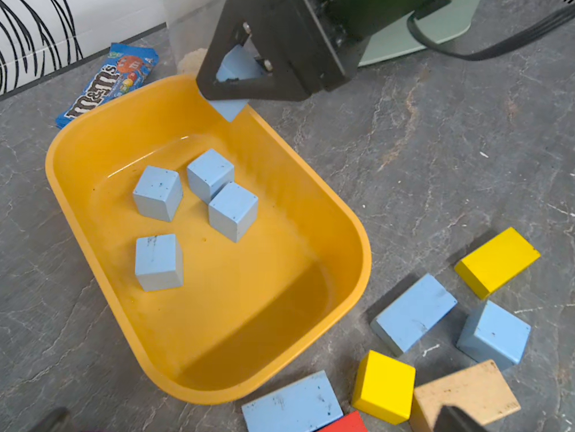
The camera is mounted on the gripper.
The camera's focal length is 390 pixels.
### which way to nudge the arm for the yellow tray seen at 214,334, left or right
left

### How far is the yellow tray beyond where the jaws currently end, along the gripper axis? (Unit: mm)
149

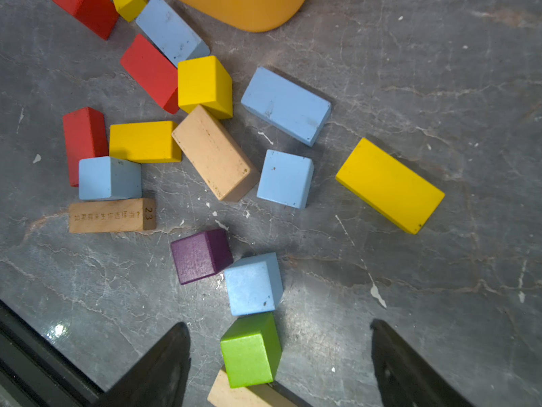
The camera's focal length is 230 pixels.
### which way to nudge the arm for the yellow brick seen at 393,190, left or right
right

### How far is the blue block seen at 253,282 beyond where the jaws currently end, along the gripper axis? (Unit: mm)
47

